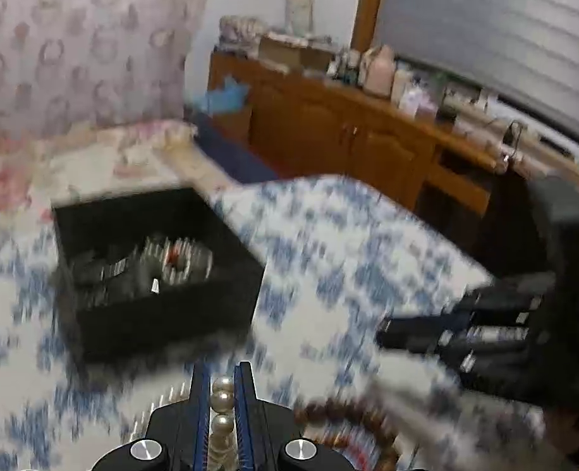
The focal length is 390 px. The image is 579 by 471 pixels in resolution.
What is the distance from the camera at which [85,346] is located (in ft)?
0.682

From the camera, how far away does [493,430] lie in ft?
0.822

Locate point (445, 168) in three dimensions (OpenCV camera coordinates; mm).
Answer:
(579, -253, 1346)

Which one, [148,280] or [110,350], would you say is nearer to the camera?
[110,350]

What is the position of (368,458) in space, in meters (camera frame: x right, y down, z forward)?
(0.055, 0.137, 0.213)

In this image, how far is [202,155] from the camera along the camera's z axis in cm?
128.6

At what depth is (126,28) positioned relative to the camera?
176.1cm

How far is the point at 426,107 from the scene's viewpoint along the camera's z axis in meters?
1.497

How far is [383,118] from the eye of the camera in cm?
148.8

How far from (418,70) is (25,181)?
5.861ft

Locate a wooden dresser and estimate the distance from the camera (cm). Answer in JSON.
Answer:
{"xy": [382, 145], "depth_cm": 151.2}

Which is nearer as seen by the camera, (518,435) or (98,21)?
(518,435)

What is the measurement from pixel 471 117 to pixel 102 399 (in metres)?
1.797

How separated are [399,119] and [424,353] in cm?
136.4

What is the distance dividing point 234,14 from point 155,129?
4.127ft

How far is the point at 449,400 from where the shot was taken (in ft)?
0.881

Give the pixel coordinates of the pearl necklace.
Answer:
(222, 420)

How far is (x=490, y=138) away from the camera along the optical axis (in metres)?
1.502

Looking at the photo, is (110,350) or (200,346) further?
(200,346)
